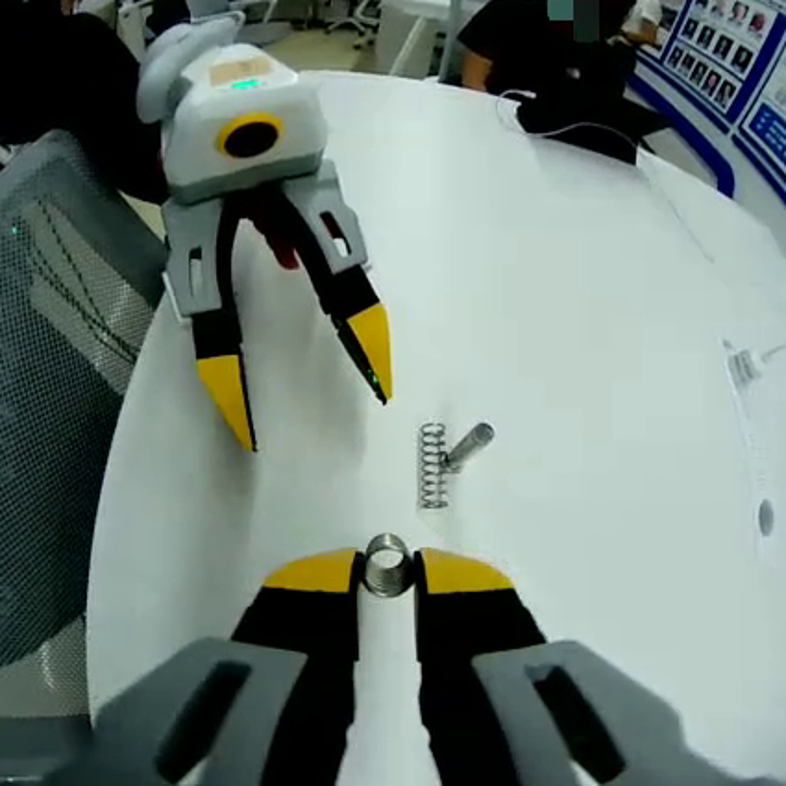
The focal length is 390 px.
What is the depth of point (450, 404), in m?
0.259
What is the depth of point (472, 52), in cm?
69.7
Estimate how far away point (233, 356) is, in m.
0.166
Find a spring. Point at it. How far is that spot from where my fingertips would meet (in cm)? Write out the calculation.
Where the fingertips would meet: at (400, 548), depth ≈ 12.5 cm
Spring: at (433, 446), depth ≈ 24.1 cm
Ahead = object depth - fingertip depth = 24.1 - 12.5 = 11.6 cm
Right of the fingertips ≈ 2.4 cm
Down from the fingertips ≈ -1.3 cm
Total distance = √(ahead² + right² + down²) = √(11.6² + 2.4² + (-1.3)²) = 11.9 cm
